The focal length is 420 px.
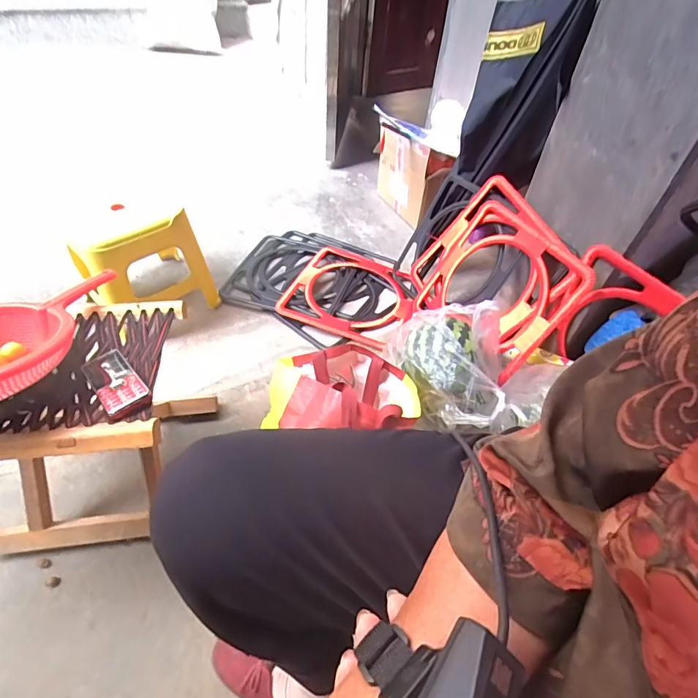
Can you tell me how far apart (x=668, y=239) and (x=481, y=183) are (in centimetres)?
40.9

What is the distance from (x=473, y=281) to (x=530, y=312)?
349mm

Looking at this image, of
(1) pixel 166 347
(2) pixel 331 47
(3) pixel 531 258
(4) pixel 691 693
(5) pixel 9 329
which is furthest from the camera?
(2) pixel 331 47

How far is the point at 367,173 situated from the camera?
1626mm

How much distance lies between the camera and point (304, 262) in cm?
127.8

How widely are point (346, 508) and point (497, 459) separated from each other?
0.108 m

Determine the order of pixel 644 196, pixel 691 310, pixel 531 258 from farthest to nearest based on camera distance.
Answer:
1. pixel 531 258
2. pixel 644 196
3. pixel 691 310

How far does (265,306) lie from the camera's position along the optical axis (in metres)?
1.145

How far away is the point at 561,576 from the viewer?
217 mm

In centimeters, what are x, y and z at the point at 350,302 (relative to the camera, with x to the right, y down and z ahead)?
(0.5, -12.5, 113.3)

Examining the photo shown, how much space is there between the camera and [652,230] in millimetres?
734

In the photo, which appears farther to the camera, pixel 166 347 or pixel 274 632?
pixel 166 347

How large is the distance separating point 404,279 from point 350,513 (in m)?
0.986

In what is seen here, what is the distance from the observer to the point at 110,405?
53.2 centimetres

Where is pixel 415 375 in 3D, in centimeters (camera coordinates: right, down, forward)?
(13.2, 5.3, 82.9)

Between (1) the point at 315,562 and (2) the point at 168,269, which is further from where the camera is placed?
(2) the point at 168,269

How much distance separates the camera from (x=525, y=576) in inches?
8.69

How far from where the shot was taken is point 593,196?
76.8 cm

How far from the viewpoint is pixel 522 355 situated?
891 mm

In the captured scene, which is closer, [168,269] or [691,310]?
[691,310]

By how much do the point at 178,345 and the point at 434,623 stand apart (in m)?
0.949

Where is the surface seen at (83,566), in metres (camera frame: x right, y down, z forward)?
(-0.438, 0.358, 0.693)

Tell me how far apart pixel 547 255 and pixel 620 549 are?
31.52 inches
